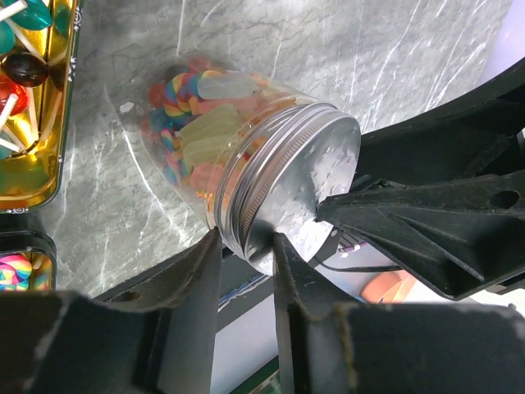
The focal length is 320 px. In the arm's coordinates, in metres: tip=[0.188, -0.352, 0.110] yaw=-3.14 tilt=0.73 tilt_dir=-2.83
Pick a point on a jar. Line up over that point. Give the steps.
Jar: at (248, 148)
Going straight down, the gripper lands at: (248, 237)
Gap right in the picture ≈ 0.007 m
Gap up in the picture ≈ 0.042 m
Picture right, in the arm's axes = (cos(yaw), sin(yaw)) = (cos(-3.14), sin(-3.14)) = (-1.000, -0.002)
Picture up, in the arm's axes = (-sin(yaw), cos(yaw)) = (0.002, -1.000)
Move = gap right × picture right + gap up × picture up = 0.007 × (-1.000, -0.002) + 0.042 × (0.002, -1.000) = (-0.007, -0.042) m
New position = tip + move = (0.188, -0.352) + (-0.007, -0.042) = (0.181, -0.394) m
Length of the move = √((-0.007)² + (-0.042)²) = 0.043 m
Lined up to begin with (within 0.02 m)? 0.043 ≥ 0.02, so no
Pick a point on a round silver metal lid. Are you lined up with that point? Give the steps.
Round silver metal lid: at (308, 164)
Going straight down, the gripper lands at: (248, 237)
Gap right in the picture ≈ 0.022 m
Gap up in the picture ≈ 0.037 m
Picture right, in the arm's axes = (cos(yaw), sin(yaw)) = (cos(-3.14), sin(-3.14)) = (-1.000, -0.002)
Picture up, in the arm's axes = (-sin(yaw), cos(yaw)) = (0.002, -1.000)
Move = gap right × picture right + gap up × picture up = 0.022 × (-1.000, -0.002) + 0.037 × (0.002, -1.000) = (-0.022, -0.037) m
New position = tip + move = (0.188, -0.352) + (-0.022, -0.037) = (0.166, -0.389) m
Length of the move = √((-0.022)² + (-0.037)²) = 0.043 m
Lined up (within 0.02 m)? 0.043 ≥ 0.02, so no
